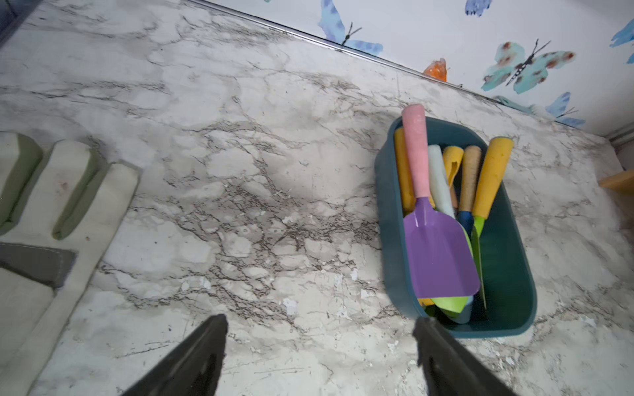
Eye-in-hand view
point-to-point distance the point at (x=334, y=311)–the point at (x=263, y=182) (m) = 0.164
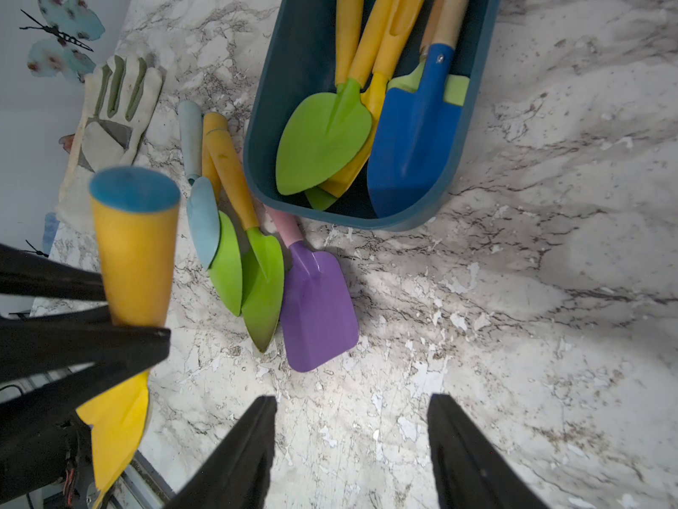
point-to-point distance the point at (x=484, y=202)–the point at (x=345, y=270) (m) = 0.120
